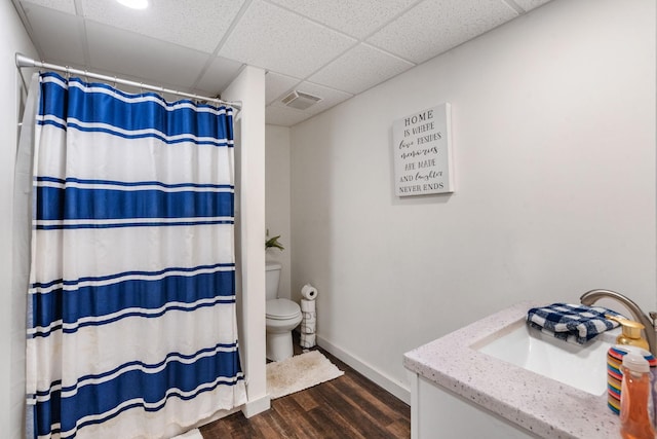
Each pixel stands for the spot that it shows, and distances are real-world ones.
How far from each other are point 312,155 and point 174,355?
1937 millimetres

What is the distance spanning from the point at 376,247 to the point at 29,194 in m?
1.93

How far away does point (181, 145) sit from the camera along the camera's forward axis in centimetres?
173

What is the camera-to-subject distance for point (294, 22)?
1.44m

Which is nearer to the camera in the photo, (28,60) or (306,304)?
(28,60)

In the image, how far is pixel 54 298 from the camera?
139 cm

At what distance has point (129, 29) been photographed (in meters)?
1.47

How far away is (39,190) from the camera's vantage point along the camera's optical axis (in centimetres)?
135

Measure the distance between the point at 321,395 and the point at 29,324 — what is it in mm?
1646

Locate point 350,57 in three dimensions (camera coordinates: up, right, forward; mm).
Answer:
(956, 130, 1756)

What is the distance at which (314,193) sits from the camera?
111 inches

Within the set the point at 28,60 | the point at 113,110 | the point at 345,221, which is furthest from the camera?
the point at 345,221

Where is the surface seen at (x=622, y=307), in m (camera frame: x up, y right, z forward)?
(-0.33, 1.11, 1.13)

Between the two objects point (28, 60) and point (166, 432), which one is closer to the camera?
point (28, 60)

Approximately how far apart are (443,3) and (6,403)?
2.46 m

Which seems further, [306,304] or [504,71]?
[306,304]

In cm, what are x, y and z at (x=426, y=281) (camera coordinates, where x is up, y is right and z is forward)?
(-38, 61, 184)

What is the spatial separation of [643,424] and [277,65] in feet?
6.77

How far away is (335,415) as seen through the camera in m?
1.84

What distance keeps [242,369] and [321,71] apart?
78.7 inches

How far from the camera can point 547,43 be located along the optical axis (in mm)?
1297

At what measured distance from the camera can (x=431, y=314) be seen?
181 cm

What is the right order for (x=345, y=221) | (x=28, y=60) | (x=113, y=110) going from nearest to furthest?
1. (x=28, y=60)
2. (x=113, y=110)
3. (x=345, y=221)
